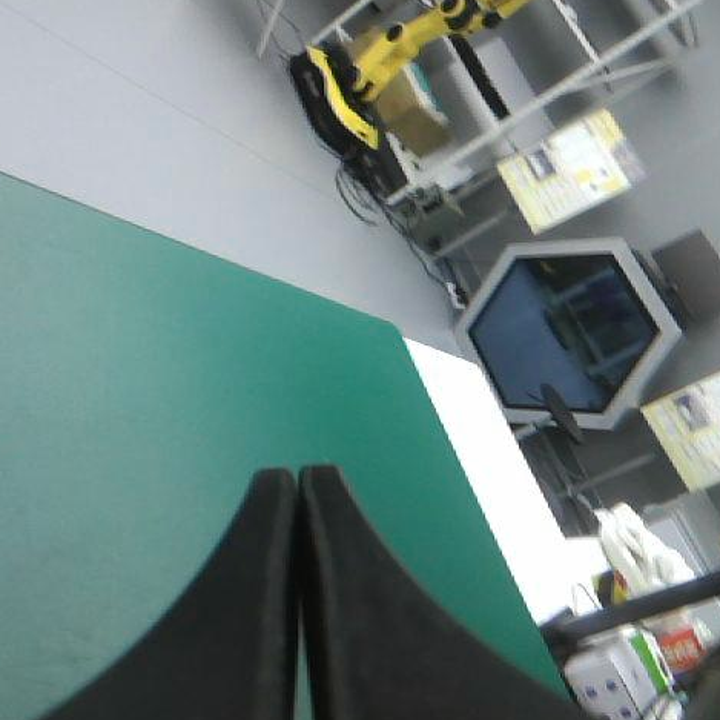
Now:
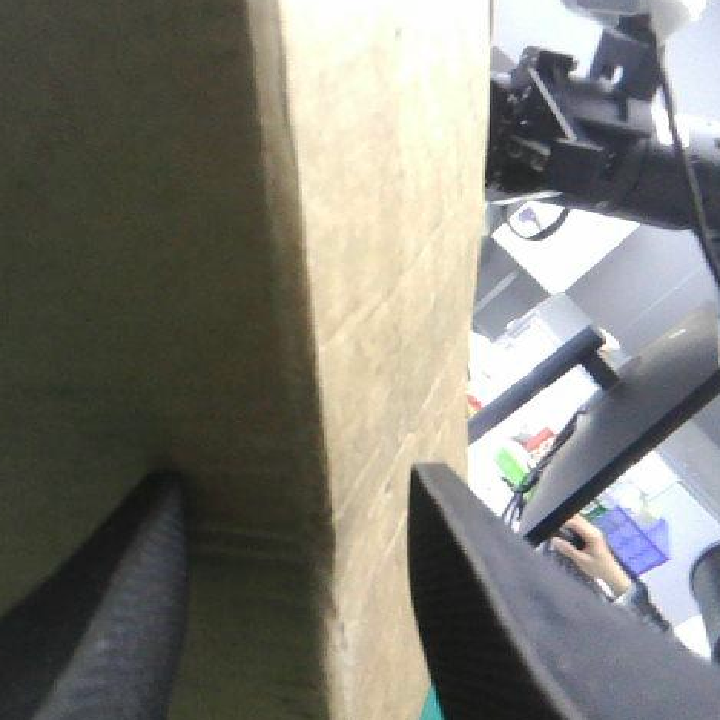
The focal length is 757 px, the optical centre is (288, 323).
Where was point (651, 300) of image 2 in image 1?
out of view
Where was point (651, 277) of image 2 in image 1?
out of view
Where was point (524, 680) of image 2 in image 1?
on the gripper
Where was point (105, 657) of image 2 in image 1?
on the gripper
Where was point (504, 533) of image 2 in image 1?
on the gripper
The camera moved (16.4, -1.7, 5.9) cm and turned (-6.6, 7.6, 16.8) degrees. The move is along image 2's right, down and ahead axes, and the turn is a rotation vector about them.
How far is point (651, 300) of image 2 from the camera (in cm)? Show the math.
Same point in image 1: out of view, so can't triangulate
Depth by eye ≈ 311.6 cm
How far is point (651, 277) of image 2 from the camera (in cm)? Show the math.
Same point in image 1: out of view, so can't triangulate
Depth by eye ≈ 311.3 cm
